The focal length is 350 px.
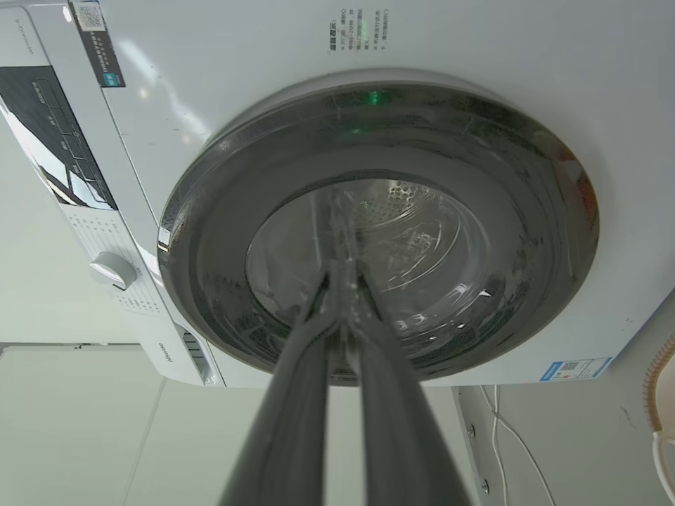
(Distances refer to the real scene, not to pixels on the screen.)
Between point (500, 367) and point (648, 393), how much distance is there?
216 mm

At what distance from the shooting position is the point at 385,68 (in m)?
0.300

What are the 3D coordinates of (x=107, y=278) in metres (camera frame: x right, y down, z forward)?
(-0.301, 0.034, 0.448)

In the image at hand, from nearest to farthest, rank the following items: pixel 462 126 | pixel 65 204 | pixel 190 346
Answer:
1. pixel 462 126
2. pixel 65 204
3. pixel 190 346

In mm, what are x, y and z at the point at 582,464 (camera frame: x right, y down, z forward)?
(542, 470, 744)

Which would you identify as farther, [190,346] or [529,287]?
[190,346]

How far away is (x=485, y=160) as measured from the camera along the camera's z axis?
301 millimetres

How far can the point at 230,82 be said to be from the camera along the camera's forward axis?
0.302 meters

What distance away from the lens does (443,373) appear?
0.555m

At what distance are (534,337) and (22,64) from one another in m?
0.728

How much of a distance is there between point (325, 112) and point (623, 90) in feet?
0.975

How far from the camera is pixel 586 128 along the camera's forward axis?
1.136 feet

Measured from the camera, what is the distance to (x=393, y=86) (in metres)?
0.271

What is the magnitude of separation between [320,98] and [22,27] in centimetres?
26.7

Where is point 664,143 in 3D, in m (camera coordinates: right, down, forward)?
(0.357, -0.119, 0.362)

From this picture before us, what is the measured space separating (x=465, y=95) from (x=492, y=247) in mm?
183

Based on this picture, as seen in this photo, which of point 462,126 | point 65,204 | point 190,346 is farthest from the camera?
point 190,346

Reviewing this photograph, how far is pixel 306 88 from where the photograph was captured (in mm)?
308

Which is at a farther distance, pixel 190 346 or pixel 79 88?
pixel 190 346

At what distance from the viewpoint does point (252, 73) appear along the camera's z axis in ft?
0.980

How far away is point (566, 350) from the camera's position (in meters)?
0.589

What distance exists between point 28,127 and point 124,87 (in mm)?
128

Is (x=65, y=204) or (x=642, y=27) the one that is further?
(x=65, y=204)
